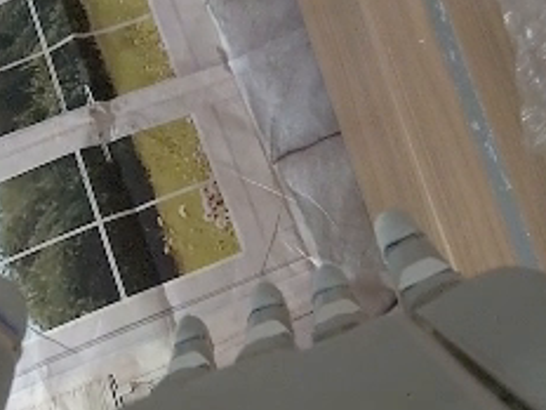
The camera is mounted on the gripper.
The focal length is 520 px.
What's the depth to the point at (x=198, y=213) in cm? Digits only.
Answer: 52.3
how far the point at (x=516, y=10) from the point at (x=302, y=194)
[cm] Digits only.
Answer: 32.4
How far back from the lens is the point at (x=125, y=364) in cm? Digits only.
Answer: 47.3
